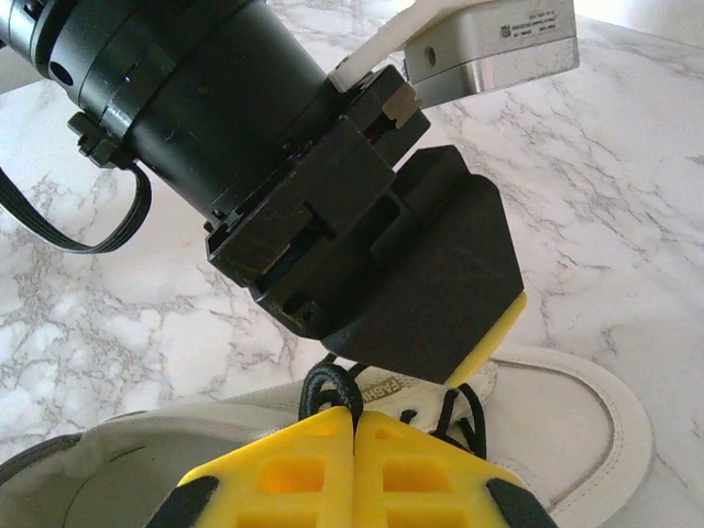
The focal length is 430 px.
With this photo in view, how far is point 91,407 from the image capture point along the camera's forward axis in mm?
230

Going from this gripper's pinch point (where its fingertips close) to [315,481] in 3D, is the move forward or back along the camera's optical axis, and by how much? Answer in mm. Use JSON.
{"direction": "back", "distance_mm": 21}

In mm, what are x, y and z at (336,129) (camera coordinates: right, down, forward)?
(-3, -29, 91)

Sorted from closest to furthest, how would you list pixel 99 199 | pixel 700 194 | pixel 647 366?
pixel 647 366 < pixel 700 194 < pixel 99 199

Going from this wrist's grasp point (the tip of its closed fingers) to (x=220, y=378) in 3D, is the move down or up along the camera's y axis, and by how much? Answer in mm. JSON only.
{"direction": "down", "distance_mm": 25}

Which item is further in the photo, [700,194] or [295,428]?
[700,194]

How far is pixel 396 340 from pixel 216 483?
0.06 meters

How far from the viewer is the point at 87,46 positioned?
95mm

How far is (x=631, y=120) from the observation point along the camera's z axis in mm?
351

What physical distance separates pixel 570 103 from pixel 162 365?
0.38m

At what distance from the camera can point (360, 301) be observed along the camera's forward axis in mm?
111

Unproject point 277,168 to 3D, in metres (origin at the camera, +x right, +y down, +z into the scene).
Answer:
(-0.018, -0.024, 0.106)

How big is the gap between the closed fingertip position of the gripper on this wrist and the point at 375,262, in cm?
4.3

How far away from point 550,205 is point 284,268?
9.95 inches

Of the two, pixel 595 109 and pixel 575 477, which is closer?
pixel 575 477

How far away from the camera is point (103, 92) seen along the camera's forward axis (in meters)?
0.10

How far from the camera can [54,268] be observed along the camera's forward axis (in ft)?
0.97

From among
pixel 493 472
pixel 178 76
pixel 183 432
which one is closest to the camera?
pixel 493 472

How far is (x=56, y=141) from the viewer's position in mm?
403

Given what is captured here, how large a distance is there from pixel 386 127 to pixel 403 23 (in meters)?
0.03

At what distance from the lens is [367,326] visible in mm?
107

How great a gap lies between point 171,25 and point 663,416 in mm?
250

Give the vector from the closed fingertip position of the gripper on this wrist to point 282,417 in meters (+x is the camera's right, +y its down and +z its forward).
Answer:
(-0.025, 0.017, 0.060)

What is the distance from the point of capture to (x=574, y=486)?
15.3cm

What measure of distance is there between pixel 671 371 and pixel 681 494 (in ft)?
0.20

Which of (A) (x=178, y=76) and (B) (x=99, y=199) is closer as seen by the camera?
(A) (x=178, y=76)

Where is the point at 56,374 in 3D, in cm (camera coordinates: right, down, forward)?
(-16.8, 6.1, 24.4)
